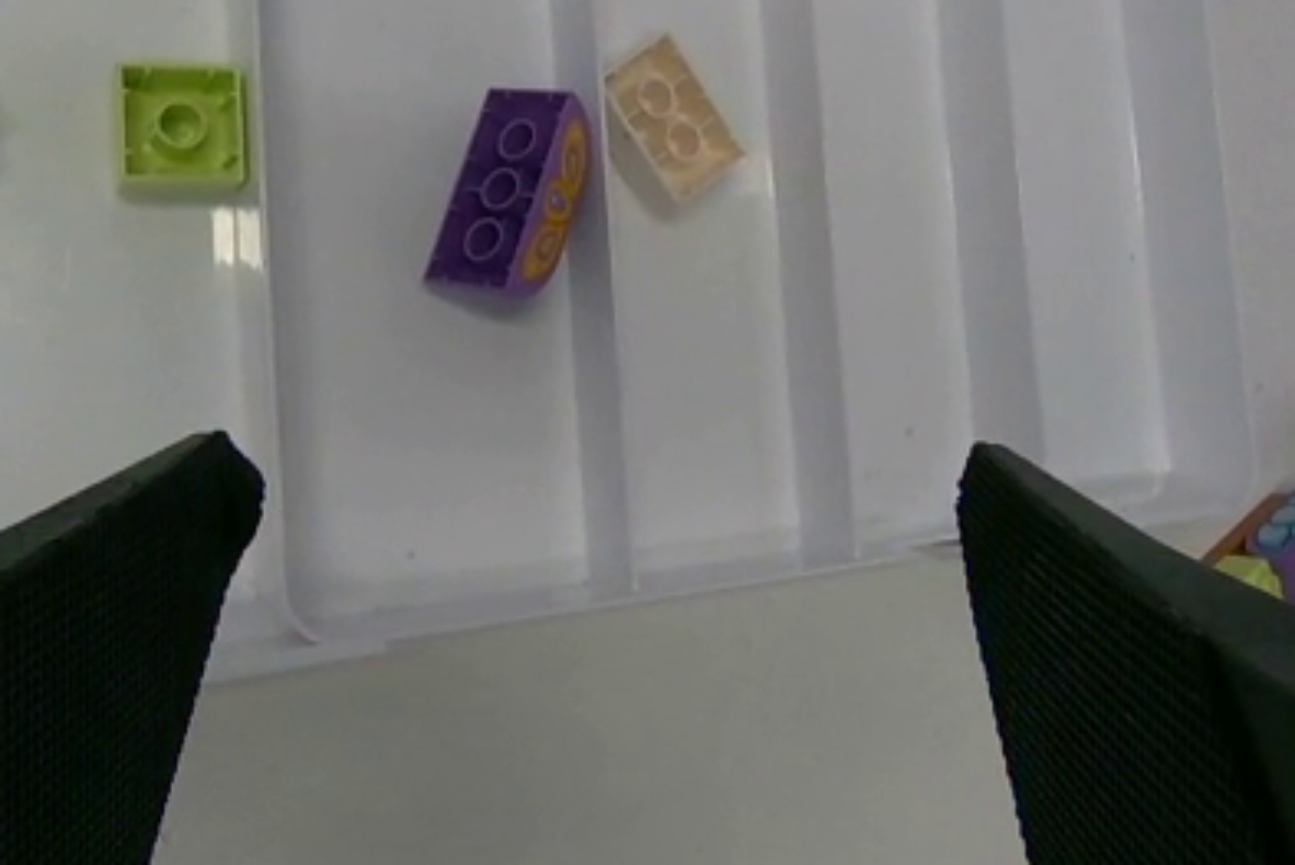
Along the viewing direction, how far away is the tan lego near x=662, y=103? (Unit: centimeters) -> 40.9 centimeters.
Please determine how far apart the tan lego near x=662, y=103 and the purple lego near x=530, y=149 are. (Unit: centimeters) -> roughly 5.5 centimeters
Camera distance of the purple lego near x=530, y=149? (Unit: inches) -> Roughly 14.8 inches from the viewpoint.
